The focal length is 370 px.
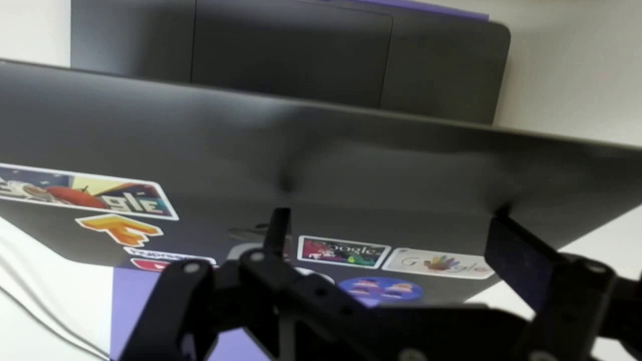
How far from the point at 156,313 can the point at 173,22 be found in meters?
0.222

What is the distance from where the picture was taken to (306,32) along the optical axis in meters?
0.254

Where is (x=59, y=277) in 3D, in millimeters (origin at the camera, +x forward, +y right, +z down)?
(295, -211, 76)

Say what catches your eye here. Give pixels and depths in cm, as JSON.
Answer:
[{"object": "lid", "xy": [350, 151], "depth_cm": 12.0}]

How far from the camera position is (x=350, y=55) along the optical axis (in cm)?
25.7

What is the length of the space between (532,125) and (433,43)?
9.8 centimetres

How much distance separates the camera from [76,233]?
0.196m

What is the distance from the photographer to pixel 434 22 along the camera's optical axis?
0.840ft

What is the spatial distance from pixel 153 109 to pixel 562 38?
0.283 metres

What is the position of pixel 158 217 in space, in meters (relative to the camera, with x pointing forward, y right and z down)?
(0.172, -0.076, 0.016)

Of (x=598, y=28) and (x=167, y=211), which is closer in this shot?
(x=167, y=211)

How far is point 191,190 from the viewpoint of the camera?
148mm

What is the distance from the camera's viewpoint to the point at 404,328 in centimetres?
8.2

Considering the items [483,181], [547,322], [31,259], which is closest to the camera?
[547,322]

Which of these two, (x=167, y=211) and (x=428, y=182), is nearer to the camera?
(x=428, y=182)

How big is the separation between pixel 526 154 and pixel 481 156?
14 millimetres

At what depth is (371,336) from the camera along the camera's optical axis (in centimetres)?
7.5

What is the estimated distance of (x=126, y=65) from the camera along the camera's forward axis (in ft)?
0.836
